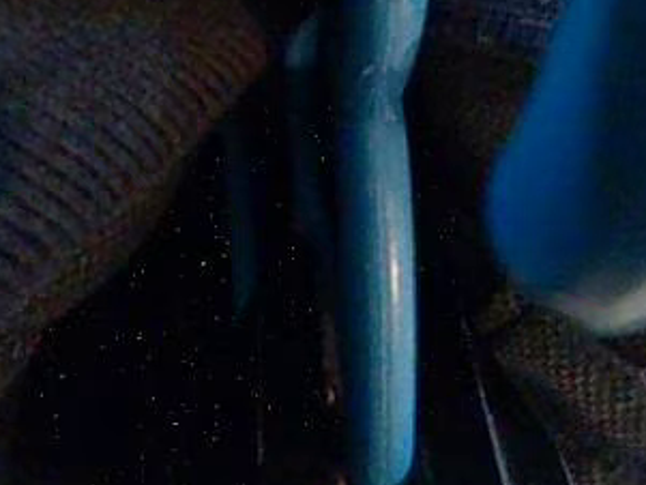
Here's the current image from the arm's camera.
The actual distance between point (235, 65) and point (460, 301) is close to 3.3 cm.
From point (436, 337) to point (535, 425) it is 1.1 cm.
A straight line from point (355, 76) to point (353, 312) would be 1.8 cm long.
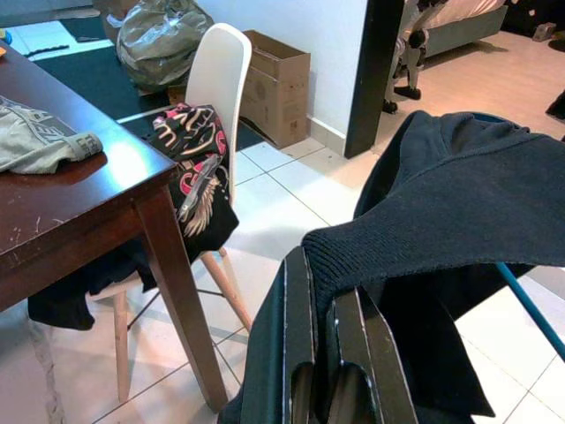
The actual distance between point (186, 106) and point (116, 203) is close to 39.9 cm.
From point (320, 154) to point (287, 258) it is 148.0 cm.
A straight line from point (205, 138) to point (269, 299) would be 63.9 cm long.
